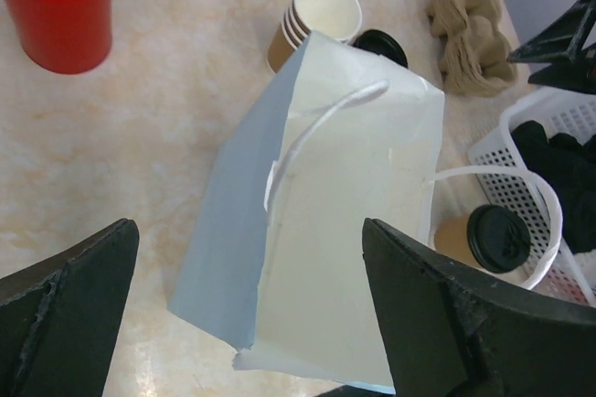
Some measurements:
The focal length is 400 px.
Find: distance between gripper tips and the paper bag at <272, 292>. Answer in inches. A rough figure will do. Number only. 4
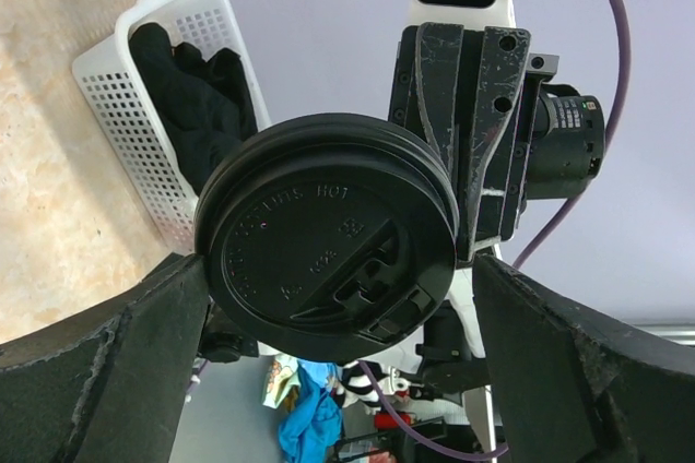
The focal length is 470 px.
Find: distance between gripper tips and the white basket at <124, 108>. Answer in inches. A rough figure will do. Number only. 17
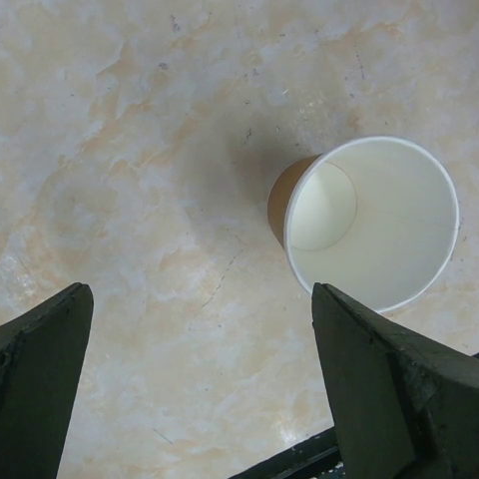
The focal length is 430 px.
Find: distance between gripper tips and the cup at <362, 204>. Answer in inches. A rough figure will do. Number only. 7
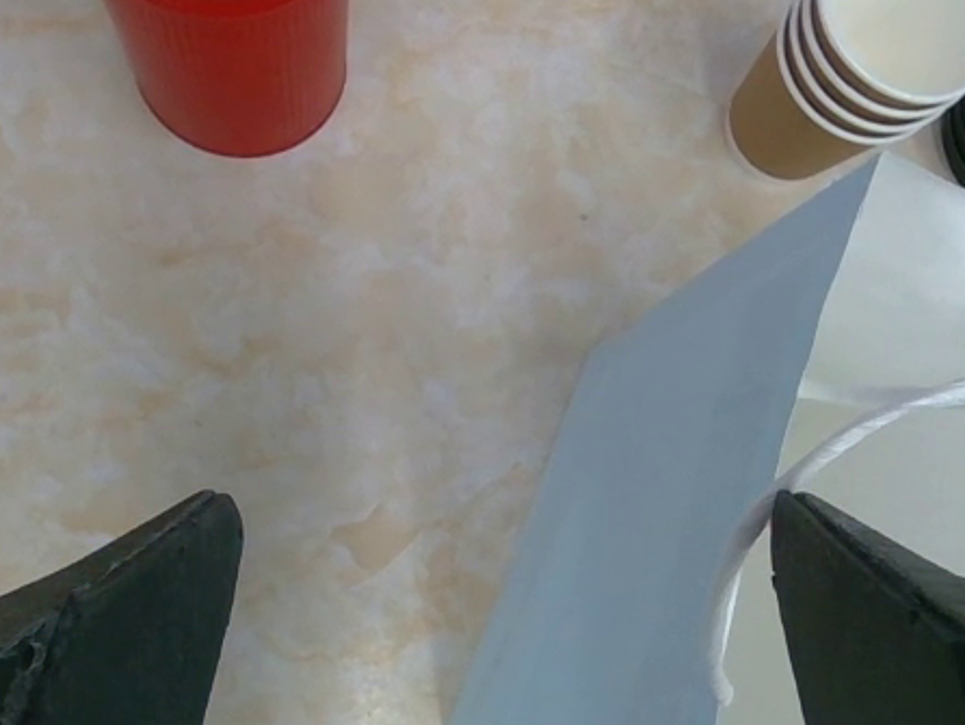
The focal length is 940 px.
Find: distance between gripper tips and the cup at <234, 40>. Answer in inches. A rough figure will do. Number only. 11
